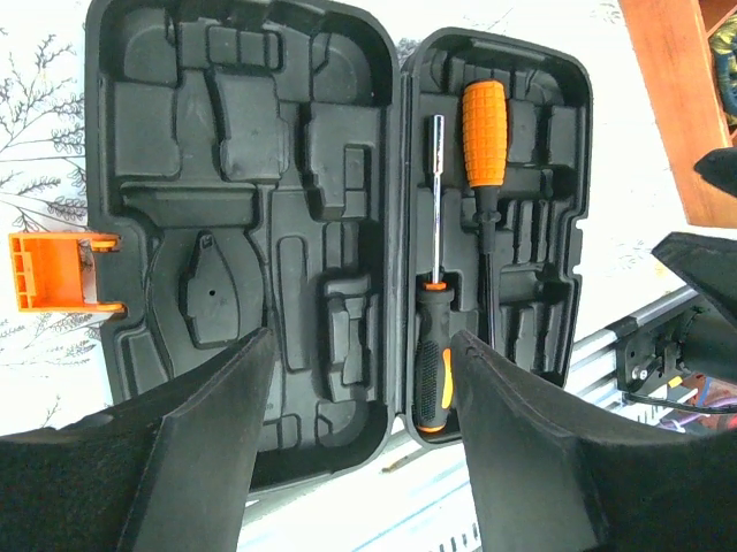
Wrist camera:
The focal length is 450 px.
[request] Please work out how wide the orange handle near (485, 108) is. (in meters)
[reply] around 0.026 m
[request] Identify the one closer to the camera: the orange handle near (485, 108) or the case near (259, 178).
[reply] the case
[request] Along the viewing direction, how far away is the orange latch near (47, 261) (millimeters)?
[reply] around 201 mm
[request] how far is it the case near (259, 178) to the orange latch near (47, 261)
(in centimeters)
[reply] around 10.3 cm
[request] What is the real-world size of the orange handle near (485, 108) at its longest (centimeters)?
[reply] around 6.2 cm
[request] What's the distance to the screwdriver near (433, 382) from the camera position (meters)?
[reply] around 0.279 m
